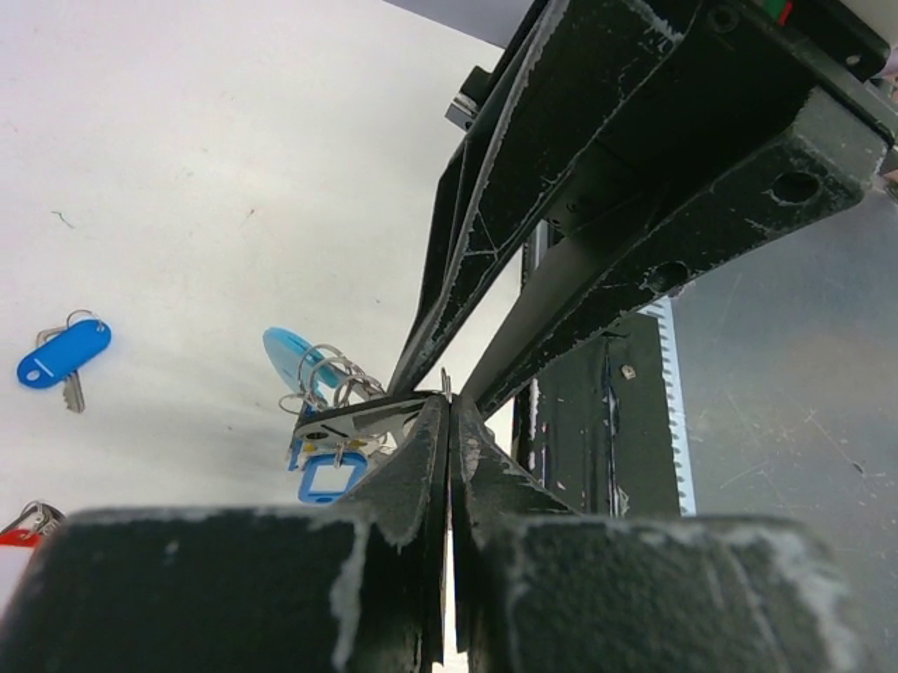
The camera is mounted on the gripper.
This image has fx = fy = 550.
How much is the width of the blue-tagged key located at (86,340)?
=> Roughly 0.8 inches.
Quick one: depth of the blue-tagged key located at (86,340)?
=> Roughly 11.7 inches.
